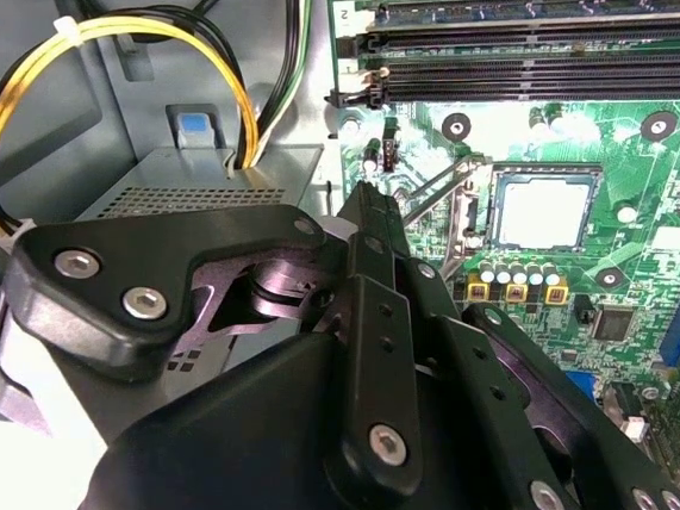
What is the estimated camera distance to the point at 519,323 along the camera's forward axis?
0.25 meters

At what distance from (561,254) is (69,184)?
0.731 feet

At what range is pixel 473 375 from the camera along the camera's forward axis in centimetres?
8.7

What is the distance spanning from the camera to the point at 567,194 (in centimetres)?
19.7

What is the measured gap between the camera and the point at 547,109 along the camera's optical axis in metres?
0.18

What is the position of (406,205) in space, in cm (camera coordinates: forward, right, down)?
(21.9, 3.1, -2.3)

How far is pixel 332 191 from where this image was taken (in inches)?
8.95

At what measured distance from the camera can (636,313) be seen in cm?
23.4

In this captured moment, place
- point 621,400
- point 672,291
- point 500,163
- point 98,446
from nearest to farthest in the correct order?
point 98,446 < point 500,163 < point 672,291 < point 621,400

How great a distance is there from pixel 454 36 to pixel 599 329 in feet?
0.54

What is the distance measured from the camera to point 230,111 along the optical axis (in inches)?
8.51

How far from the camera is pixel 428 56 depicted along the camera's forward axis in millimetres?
176

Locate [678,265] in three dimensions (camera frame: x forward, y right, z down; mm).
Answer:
(214, 154, 5)

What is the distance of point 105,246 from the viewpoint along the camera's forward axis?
78mm

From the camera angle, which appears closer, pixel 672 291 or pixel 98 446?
pixel 98 446

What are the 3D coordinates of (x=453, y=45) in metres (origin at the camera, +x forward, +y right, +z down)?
(0.168, 0.041, -0.076)

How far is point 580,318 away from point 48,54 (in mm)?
240

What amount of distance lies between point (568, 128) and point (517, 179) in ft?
0.09

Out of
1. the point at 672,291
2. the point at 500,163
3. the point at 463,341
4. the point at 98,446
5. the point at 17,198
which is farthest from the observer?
the point at 672,291

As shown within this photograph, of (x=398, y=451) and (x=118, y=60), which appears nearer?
(x=398, y=451)

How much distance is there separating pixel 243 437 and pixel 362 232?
75mm

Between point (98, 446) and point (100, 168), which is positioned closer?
point (98, 446)

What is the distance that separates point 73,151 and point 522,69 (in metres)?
0.18
